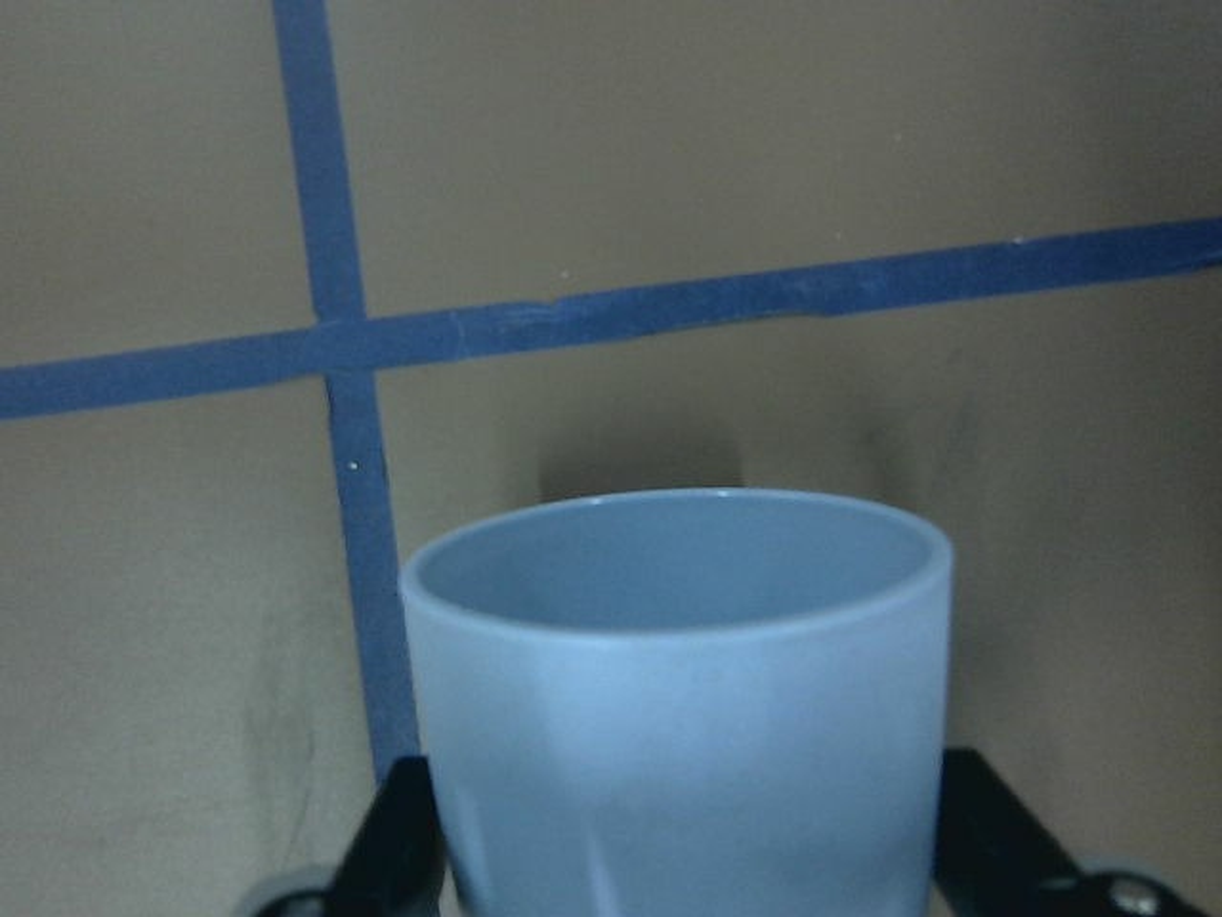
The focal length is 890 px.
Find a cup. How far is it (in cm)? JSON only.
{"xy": [680, 688], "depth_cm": 10.7}
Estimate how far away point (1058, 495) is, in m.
0.172
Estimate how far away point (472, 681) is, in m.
0.118
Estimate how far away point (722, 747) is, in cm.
10.8
